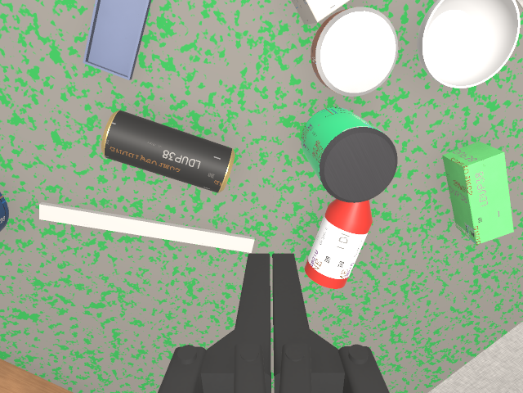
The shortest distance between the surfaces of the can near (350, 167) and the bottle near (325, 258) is 1.0 cm.
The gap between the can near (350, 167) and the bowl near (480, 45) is 7.8 cm.
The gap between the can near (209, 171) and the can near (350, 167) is 7.8 cm.
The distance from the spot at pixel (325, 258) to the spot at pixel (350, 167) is 14.8 cm.
